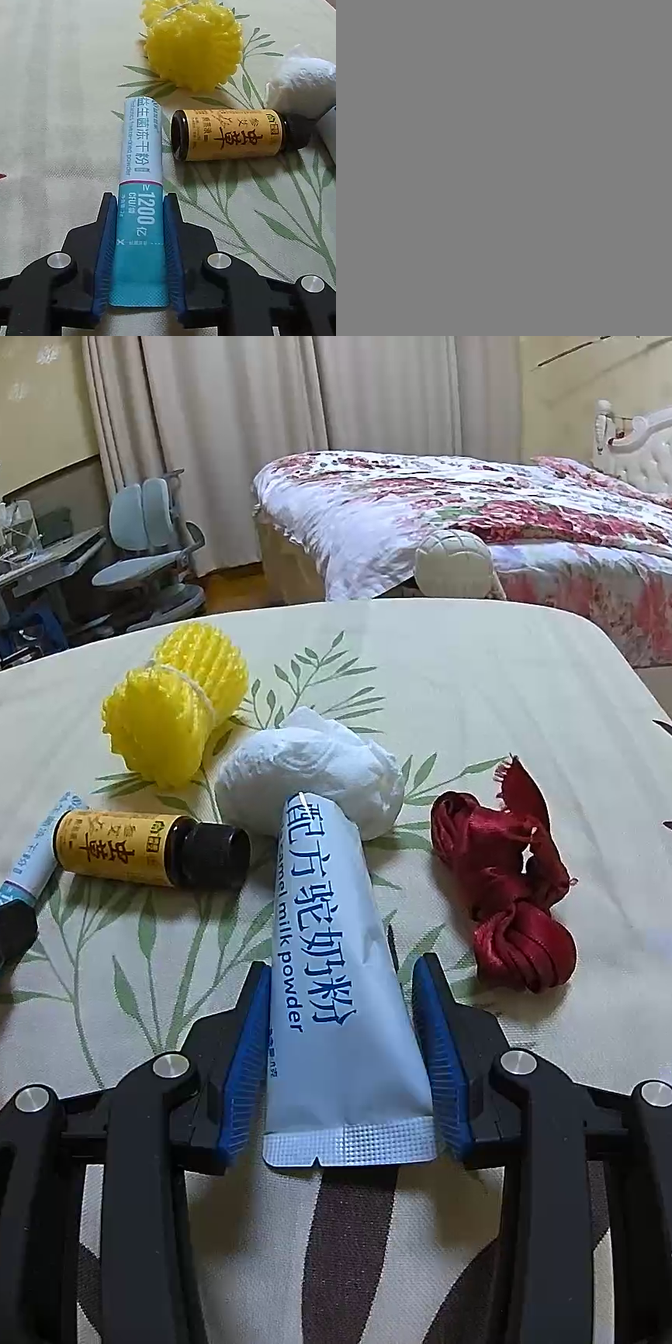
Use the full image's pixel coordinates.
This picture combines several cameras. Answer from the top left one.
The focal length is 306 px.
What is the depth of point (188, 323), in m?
0.064
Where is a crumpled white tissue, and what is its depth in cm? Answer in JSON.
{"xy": [308, 81], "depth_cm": 14.3}
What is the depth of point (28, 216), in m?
0.123
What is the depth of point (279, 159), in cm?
15.0
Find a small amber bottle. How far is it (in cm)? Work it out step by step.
Location: (231, 136)
Edge pixels: (242, 109), (242, 158)
Size in the image = 158 - 109 = 49 px
Actual size ~ 2.3 cm
Depth = focal length * actual size / size in the image = 306 * 2.3 / 49 = 14.4 cm
